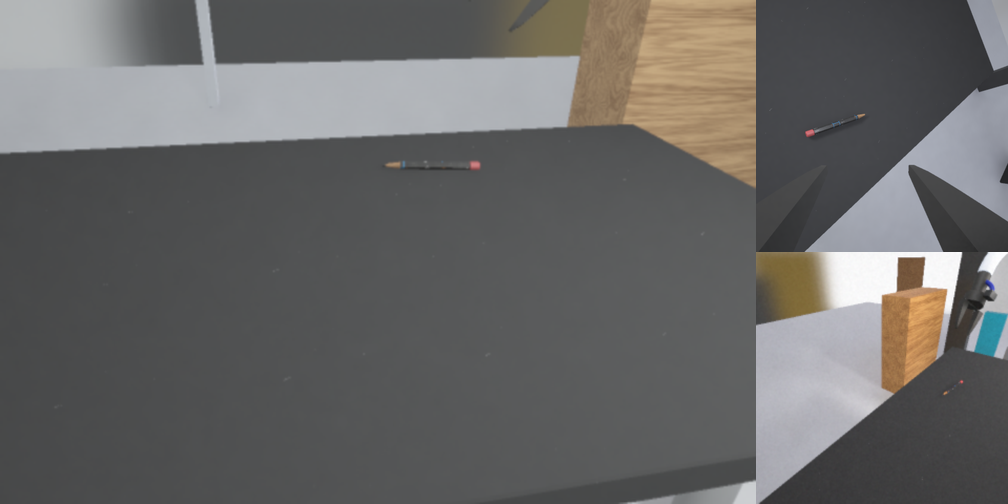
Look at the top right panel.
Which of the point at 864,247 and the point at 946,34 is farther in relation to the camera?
the point at 864,247

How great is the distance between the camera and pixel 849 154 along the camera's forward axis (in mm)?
317

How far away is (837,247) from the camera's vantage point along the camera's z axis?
3.290 feet

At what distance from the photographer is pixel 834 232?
100.5 cm

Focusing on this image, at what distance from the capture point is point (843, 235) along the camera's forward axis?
103.6 cm

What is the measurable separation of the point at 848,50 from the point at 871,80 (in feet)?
0.269

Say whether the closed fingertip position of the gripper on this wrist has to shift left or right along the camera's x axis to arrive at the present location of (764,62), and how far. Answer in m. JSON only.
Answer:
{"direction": "left", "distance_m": 0.188}

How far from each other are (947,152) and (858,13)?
1736 millimetres

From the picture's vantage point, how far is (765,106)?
0.241m

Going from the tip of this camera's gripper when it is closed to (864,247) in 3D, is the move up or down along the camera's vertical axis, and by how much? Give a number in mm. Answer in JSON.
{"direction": "down", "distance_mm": 832}

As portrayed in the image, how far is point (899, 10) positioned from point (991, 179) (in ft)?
8.518

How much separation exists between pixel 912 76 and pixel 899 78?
0.054 metres

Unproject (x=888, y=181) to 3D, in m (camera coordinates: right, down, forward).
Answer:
(0.051, 0.458, 1.308)

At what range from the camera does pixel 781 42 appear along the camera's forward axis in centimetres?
26.8

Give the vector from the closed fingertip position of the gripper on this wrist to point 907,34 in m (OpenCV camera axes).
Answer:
(0.086, -0.307, 0.355)

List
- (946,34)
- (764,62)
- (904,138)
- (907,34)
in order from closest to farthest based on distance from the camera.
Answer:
(764,62) < (904,138) < (907,34) < (946,34)

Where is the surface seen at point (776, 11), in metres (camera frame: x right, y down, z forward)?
(-0.192, -0.210, 0.270)

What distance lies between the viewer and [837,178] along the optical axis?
296 mm

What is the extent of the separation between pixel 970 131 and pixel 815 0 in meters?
2.313

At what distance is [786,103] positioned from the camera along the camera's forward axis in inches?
10.26

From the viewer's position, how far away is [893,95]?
41.0 centimetres

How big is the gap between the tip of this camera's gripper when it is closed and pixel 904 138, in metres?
0.300

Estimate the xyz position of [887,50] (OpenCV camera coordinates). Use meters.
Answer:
(0.012, -0.202, 0.418)

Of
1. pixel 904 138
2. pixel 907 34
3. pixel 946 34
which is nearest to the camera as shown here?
pixel 904 138

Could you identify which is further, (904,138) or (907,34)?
(907,34)

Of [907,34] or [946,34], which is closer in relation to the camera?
[907,34]

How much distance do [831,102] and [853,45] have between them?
15.3cm
